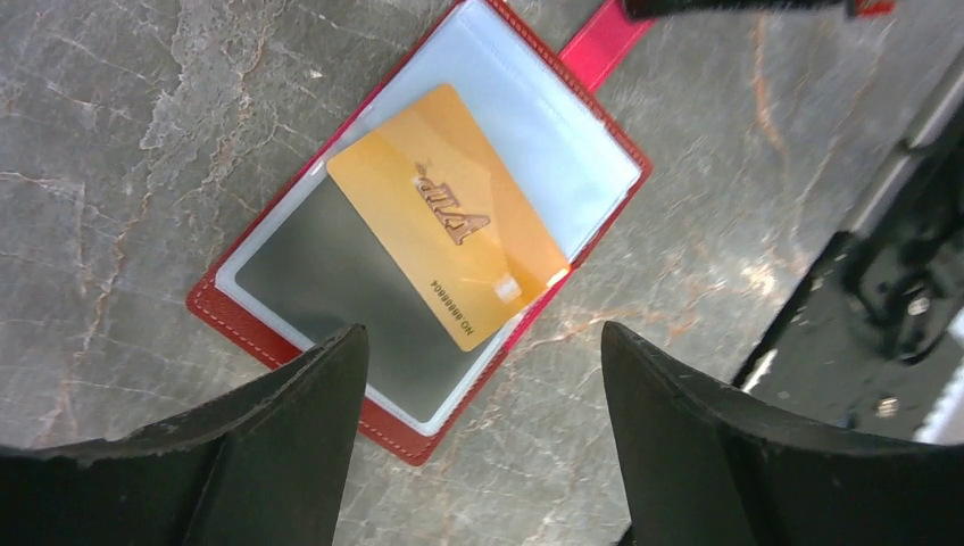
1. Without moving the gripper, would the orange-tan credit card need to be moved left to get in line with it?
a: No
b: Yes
a
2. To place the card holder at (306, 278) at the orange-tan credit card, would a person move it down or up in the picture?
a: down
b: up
b
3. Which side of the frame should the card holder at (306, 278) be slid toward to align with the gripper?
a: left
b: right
b
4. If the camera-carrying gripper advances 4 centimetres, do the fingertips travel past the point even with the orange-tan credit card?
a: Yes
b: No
b
